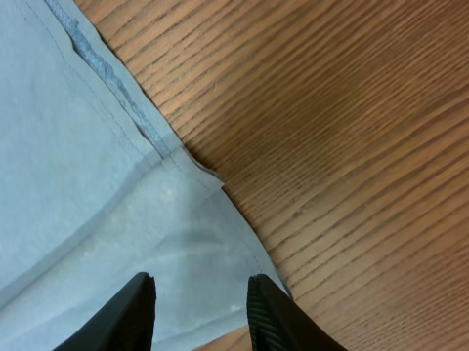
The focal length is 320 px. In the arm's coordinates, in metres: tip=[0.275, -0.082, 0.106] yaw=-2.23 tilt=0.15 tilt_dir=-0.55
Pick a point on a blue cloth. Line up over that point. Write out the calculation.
Blue cloth: at (57, 198)
Spot straight below the gripper: (204, 180)
Error right in the picture: about -0.100 m
Error up in the picture: about -0.015 m
Picture right, in the arm's axes = (cos(yaw), sin(yaw)) = (cos(-2.23), sin(-2.23)) = (-0.612, -0.790)
Picture up, in the arm's axes = (-sin(yaw), cos(yaw)) = (0.790, -0.612)
Move = error right * picture right + error up * picture up = -0.100 * (-0.612, -0.790) + (-0.015) * (0.790, -0.612) = (0.049, 0.088) m
Target = tip + move = (0.275, -0.082) + (0.049, 0.088) = (0.324, 0.006) m
Distance to move = sqrt(0.049^2 + 0.088^2) = 0.101 m
Lined up to begin with (within 0.02 m)? 0.101 >= 0.02, so no
